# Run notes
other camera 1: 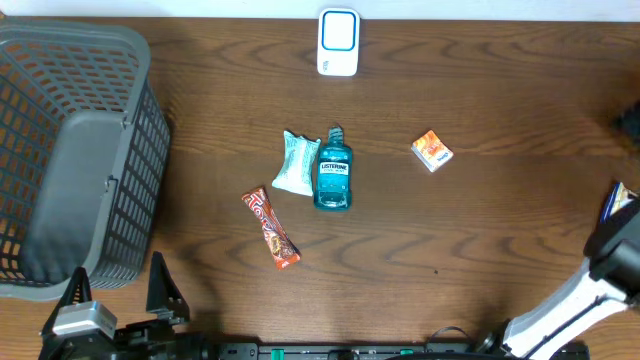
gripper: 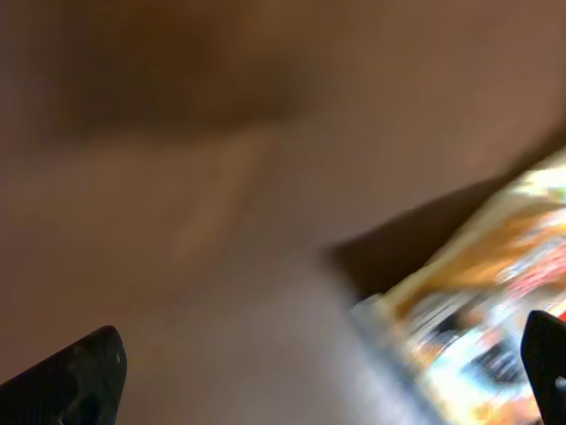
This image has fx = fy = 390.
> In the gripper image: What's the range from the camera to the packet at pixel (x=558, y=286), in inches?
6.7 in
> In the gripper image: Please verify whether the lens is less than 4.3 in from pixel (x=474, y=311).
No
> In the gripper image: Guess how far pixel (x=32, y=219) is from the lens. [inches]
8.2 in
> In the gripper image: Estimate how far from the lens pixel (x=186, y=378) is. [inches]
8.5 in
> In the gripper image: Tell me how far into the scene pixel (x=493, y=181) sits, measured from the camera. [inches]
8.2 in
